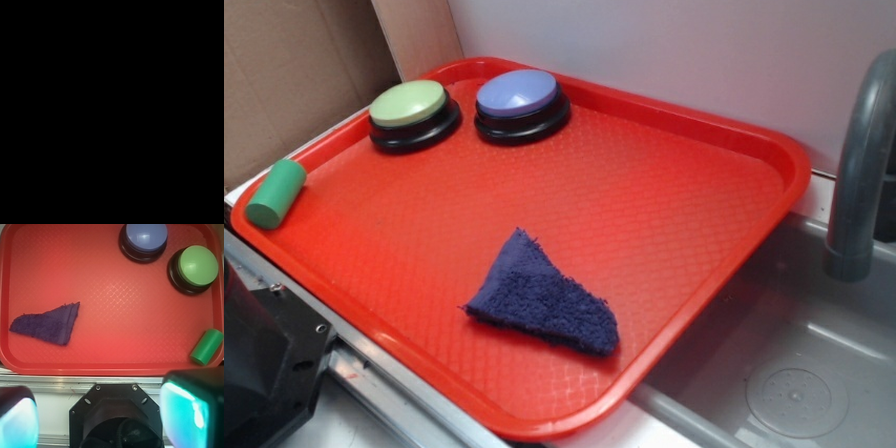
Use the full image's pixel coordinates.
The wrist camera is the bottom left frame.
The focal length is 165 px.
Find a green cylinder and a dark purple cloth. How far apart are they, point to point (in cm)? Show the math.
Green cylinder: pixel (207, 346), depth ≈ 27.6 cm
Dark purple cloth: pixel (49, 324), depth ≈ 28.1 cm
Difference in the image plane ≈ 27.5 cm
Depth difference = 28.1 - 27.6 = 0.5 cm
Straight-line distance = √(difference in the image plane² + depth difference²) = √(27.5² + 0.5²) = 27.5 cm
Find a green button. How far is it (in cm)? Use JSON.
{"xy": [197, 265], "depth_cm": 27.3}
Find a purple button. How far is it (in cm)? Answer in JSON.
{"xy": [144, 233], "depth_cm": 26.9}
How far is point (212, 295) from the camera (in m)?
0.299
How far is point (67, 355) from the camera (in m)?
0.288
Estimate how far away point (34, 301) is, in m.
0.292
